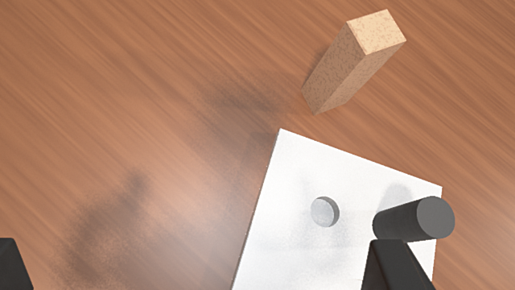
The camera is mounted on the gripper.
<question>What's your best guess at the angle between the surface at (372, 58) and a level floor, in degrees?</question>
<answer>90</answer>
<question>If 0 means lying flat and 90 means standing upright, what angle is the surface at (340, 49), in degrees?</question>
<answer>90</answer>
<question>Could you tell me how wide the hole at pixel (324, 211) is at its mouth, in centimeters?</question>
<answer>1.7</answer>
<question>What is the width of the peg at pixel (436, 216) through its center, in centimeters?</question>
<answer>2.0</answer>
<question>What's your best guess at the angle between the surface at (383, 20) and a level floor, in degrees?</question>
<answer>0</answer>
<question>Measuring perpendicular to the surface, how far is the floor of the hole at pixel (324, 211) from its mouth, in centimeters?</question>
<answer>0.8</answer>
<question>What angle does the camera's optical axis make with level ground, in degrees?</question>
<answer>68</answer>
